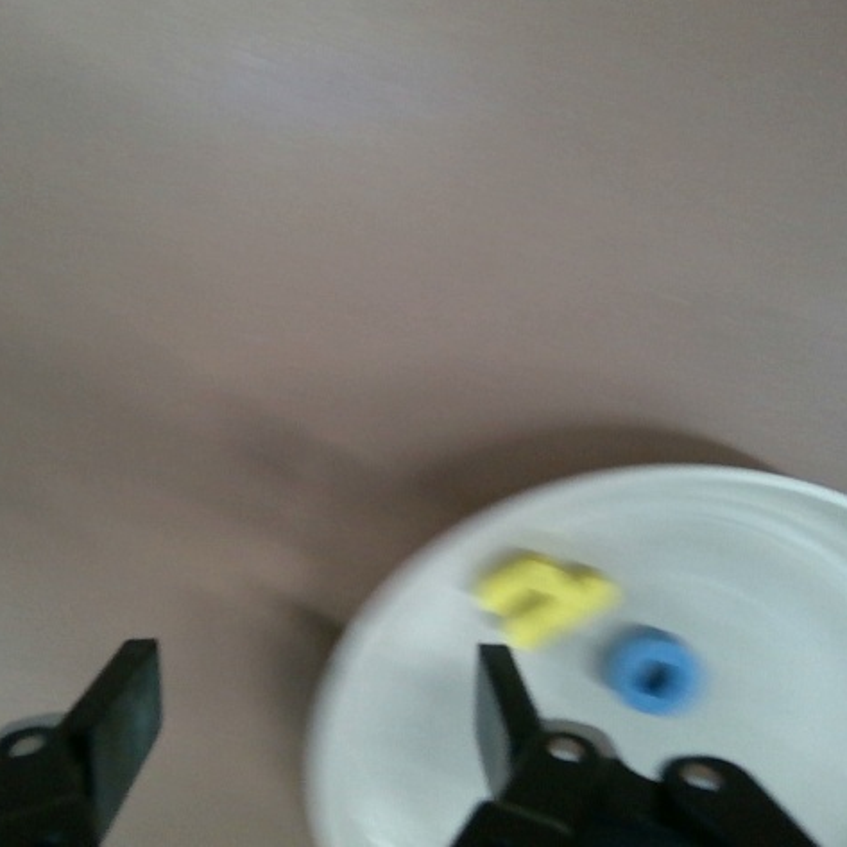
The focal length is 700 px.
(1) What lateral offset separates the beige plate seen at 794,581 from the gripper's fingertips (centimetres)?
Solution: Estimate: 13.2 cm to the right.
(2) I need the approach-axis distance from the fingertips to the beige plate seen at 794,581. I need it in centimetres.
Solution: About 3.1 cm along the axis.
